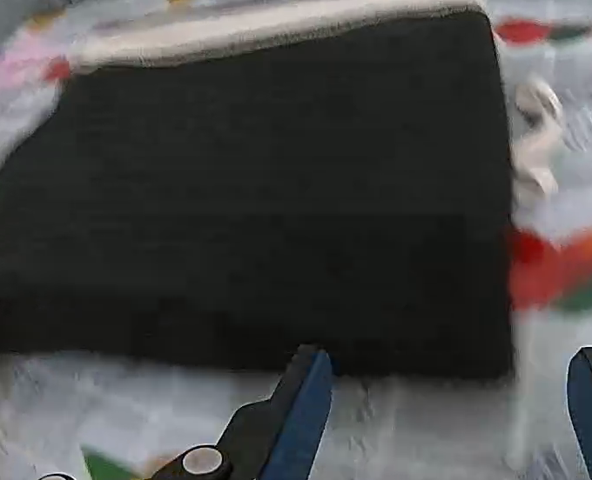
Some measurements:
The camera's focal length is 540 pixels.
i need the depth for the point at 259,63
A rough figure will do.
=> 29 cm
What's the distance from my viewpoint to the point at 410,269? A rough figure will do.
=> 19 cm
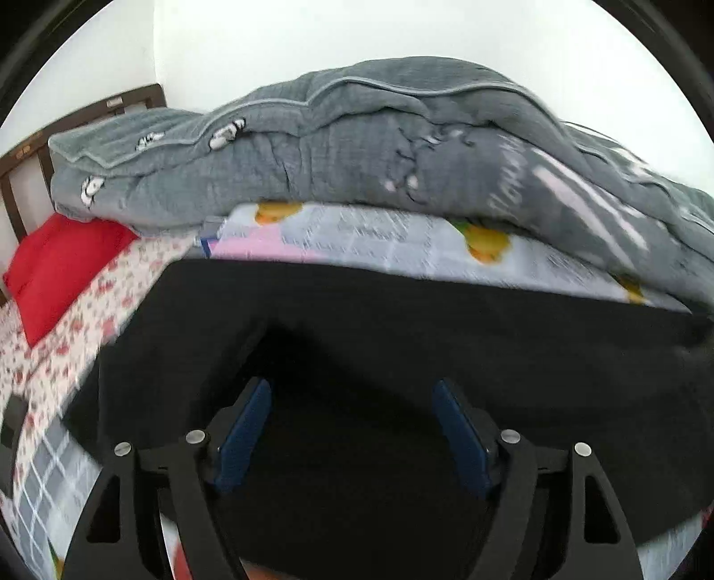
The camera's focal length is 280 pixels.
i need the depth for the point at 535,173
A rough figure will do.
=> 22 cm
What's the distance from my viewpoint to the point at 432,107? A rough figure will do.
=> 26 cm
